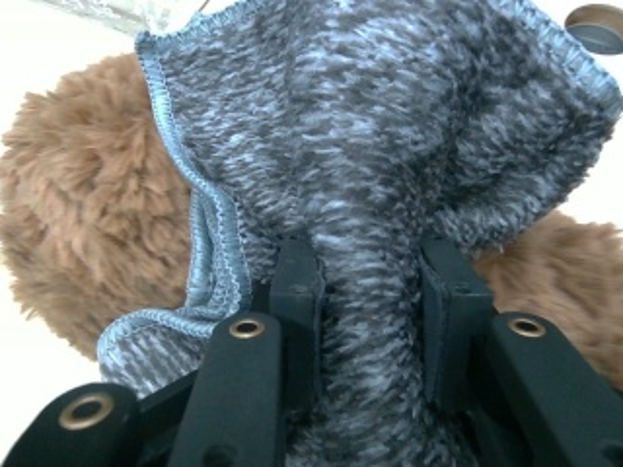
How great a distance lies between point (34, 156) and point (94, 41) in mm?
253

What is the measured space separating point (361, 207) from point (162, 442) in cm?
5.2

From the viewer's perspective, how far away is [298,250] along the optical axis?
0.089m

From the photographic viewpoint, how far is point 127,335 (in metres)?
0.097

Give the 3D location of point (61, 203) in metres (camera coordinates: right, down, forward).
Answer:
(-0.075, -0.009, 0.130)

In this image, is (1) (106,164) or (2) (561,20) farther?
(2) (561,20)

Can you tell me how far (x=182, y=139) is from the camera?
0.104m

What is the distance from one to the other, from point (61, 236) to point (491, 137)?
124mm

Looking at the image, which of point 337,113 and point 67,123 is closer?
point 337,113

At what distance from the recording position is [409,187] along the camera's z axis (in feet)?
0.281

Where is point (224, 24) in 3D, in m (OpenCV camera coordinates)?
(-0.020, -0.049, 0.099)

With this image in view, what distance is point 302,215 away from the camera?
0.090m

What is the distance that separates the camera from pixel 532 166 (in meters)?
0.098

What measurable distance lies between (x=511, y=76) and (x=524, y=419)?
0.071m

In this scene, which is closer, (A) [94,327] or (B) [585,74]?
(B) [585,74]

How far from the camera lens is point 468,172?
9.9cm

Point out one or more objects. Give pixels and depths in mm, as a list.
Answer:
- brown toy (80, 215): 128 mm
- cloth (372, 174): 82 mm

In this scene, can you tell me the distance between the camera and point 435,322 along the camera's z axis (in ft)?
0.255
